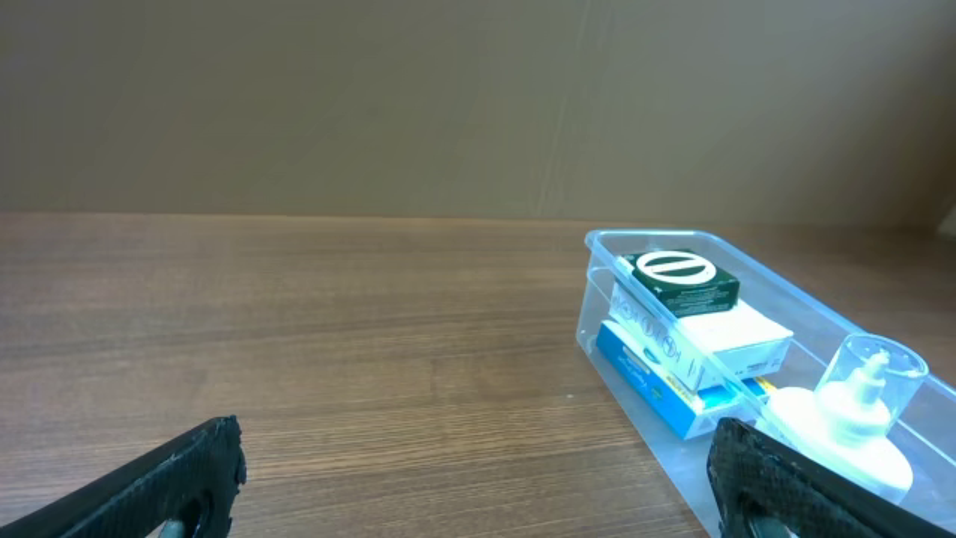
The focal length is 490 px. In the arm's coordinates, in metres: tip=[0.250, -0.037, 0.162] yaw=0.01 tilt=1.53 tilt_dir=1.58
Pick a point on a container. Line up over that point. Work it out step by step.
Container: pixel (920, 434)
Spot straight below the gripper: below the image
Offset right in the image: about 0.257 m
Offset up in the image: about 0.127 m
Image right, in the arm's axes = (cos(yaw), sin(yaw)) = (cos(0.01), sin(0.01)) = (1.000, 0.010)
Image up, in the arm's axes = (-sin(yaw), cos(yaw)) = (-0.010, 1.000)
Move = offset right * image right + offset up * image up = 0.257 * (1.000, 0.010) + 0.127 * (-0.010, 1.000) = (0.256, 0.130) m
Target = tip + move = (0.250, -0.037) + (0.256, 0.130) = (0.506, 0.093) m
Distance to move = sqrt(0.256^2 + 0.130^2) = 0.287 m
Lined up already (within 0.02 m)? 0.287 >= 0.02, so no
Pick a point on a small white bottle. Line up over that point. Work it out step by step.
Small white bottle: pixel (834, 420)
Spot straight below the gripper: below the image
Offset right in the image: about 0.166 m
Offset up in the image: about 0.091 m
Image right, in the arm's axes = (cos(yaw), sin(yaw)) = (cos(0.01), sin(0.01)) = (1.000, 0.010)
Image up, in the arm's axes = (-sin(yaw), cos(yaw)) = (-0.010, 1.000)
Move = offset right * image right + offset up * image up = 0.166 * (1.000, 0.010) + 0.091 * (-0.010, 1.000) = (0.165, 0.093) m
Target = tip + move = (0.250, -0.037) + (0.165, 0.093) = (0.415, 0.056) m
Distance to move = sqrt(0.165^2 + 0.093^2) = 0.189 m
Lined up already (within 0.02 m)? 0.189 >= 0.02, so no
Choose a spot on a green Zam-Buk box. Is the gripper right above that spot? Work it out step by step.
Green Zam-Buk box: pixel (695, 289)
Spot straight below the gripper: below the image
Offset right in the image: about 0.157 m
Offset up in the image: about 0.225 m
Image right, in the arm's axes = (cos(yaw), sin(yaw)) = (cos(0.01), sin(0.01)) = (1.000, 0.010)
Image up, in the arm's axes = (-sin(yaw), cos(yaw)) = (-0.010, 1.000)
Move = offset right * image right + offset up * image up = 0.157 * (1.000, 0.010) + 0.225 * (-0.010, 1.000) = (0.155, 0.227) m
Target = tip + move = (0.250, -0.037) + (0.155, 0.227) = (0.405, 0.190) m
Distance to move = sqrt(0.155^2 + 0.227^2) = 0.275 m
Lined up (within 0.02 m)? 0.275 >= 0.02, so no
